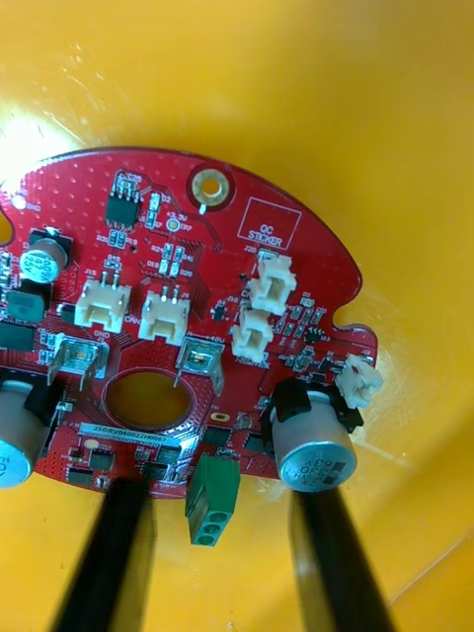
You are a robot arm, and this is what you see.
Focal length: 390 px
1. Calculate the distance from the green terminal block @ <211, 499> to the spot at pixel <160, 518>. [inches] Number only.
1.4
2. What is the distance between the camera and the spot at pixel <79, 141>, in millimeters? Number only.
73
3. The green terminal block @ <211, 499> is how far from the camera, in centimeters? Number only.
8.9
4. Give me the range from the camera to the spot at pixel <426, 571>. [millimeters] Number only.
134
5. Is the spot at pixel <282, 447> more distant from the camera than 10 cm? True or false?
False.
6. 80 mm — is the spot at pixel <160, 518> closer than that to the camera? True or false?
False.
